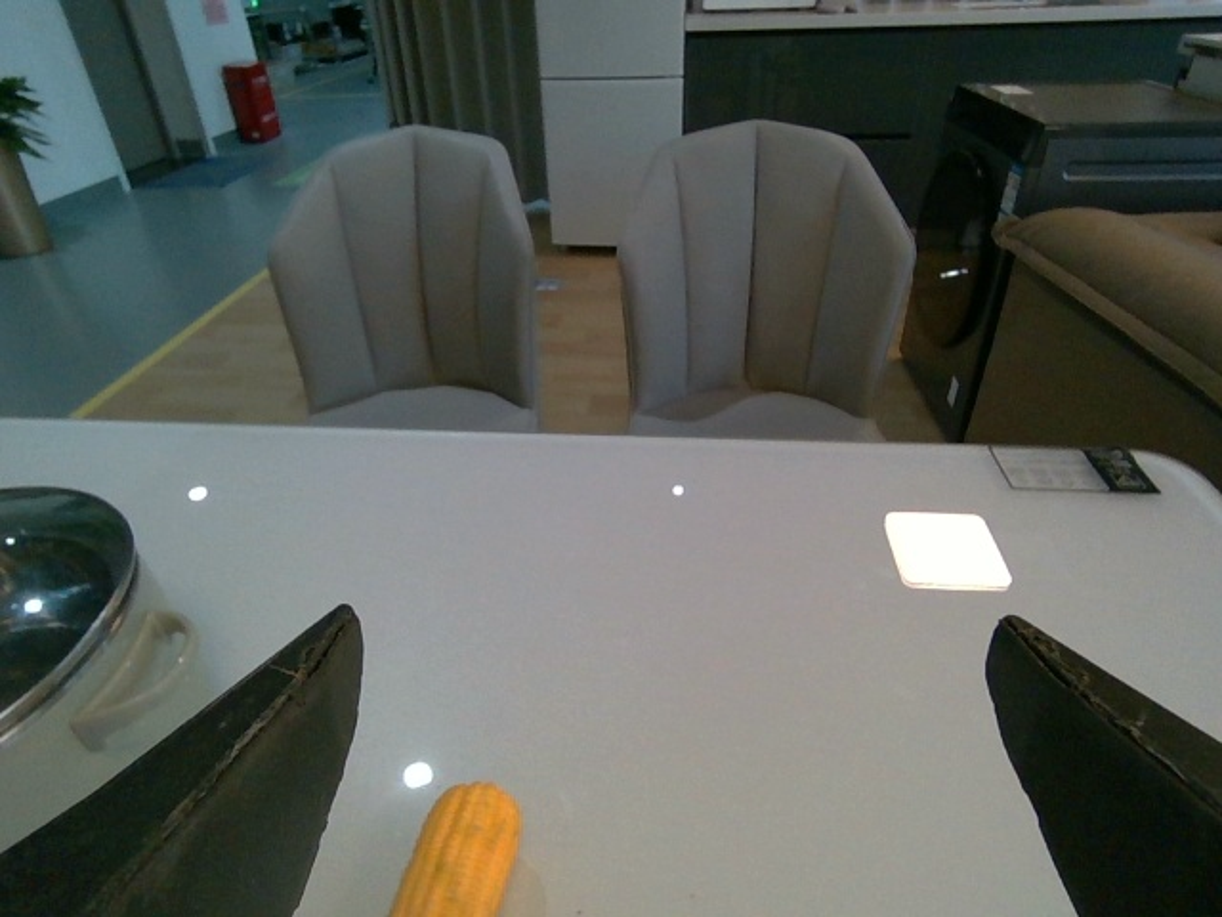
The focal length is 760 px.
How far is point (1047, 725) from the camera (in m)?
0.088
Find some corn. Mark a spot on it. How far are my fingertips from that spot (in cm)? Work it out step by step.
Where the fingertips would meet: at (671, 638), depth ≈ 10.0 cm
Corn: at (461, 858), depth ≈ 37.1 cm
Forward = object depth − fingertip depth = 37.1 − 10.0 = 27.1 cm
Right of the fingertips ≈ -8.2 cm
Down from the fingertips ≈ 17.0 cm
Total distance = √(forward² + right² + down²) = √(27.1² + (-8.2)² + 17.0²) = 33.0 cm
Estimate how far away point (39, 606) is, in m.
0.468
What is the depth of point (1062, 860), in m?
0.086
